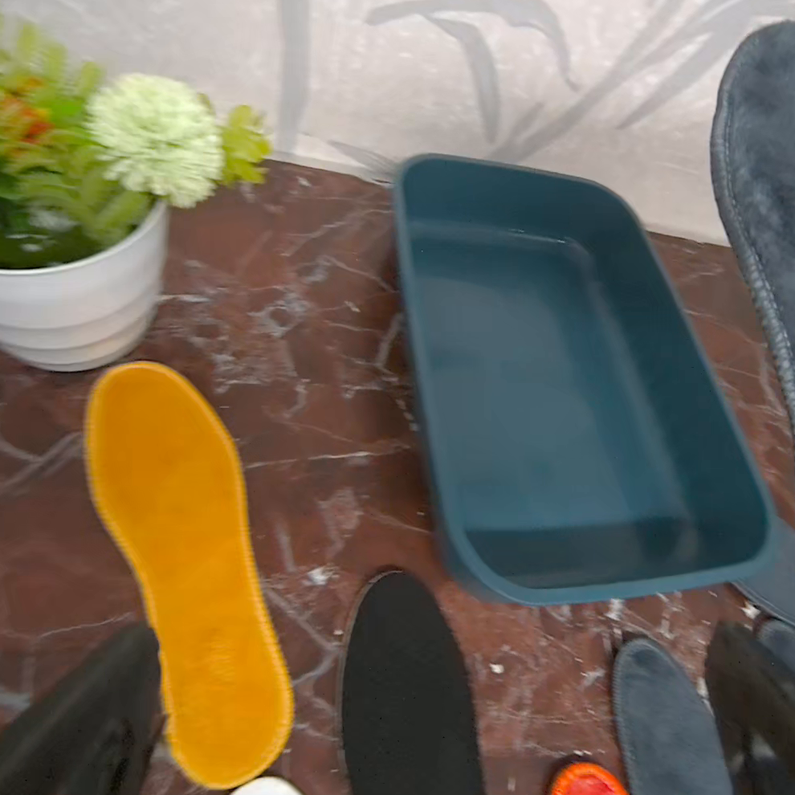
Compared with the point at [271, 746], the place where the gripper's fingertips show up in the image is higher.
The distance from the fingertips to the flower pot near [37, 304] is 282 mm.
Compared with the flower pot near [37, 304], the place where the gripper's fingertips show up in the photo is lower.
